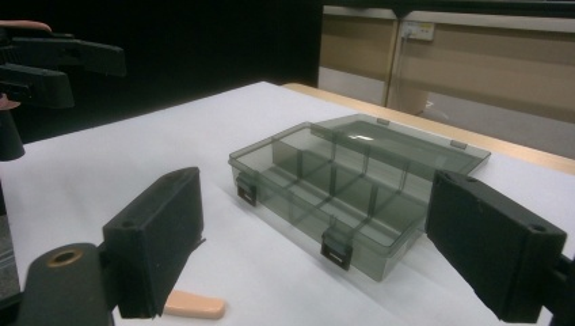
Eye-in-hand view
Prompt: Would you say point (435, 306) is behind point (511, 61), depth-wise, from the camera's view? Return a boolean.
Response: False

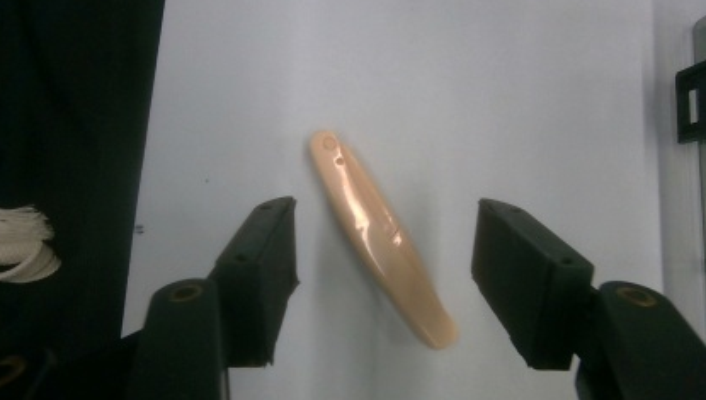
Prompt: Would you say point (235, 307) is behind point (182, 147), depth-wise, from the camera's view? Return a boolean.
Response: False

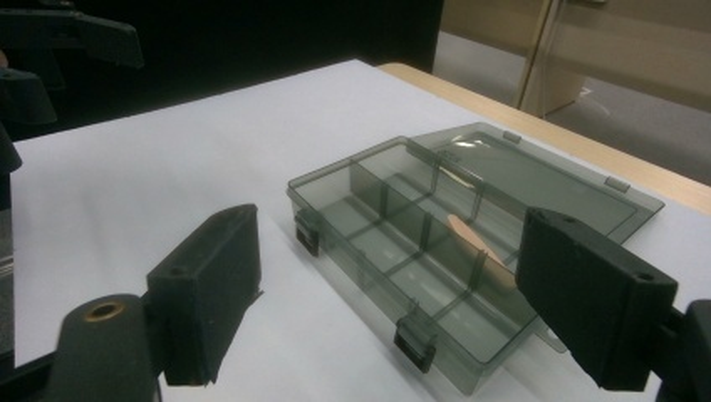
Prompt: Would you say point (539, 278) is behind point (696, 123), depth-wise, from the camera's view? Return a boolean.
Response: False

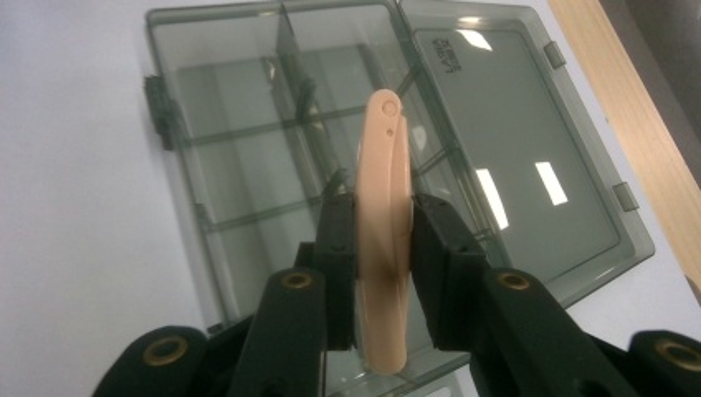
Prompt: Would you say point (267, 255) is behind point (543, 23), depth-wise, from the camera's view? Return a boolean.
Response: False

